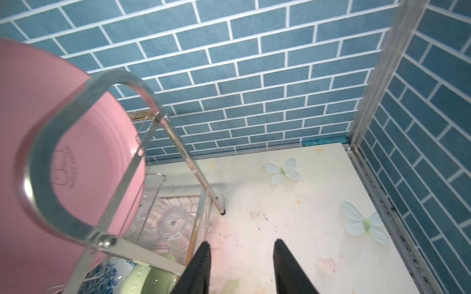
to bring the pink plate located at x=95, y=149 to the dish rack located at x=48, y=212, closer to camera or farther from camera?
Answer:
Closer.
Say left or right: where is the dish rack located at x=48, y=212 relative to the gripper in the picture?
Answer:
Left.
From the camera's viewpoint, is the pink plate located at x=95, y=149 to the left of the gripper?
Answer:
Yep.
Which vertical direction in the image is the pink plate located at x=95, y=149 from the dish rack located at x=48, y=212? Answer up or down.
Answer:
Up.
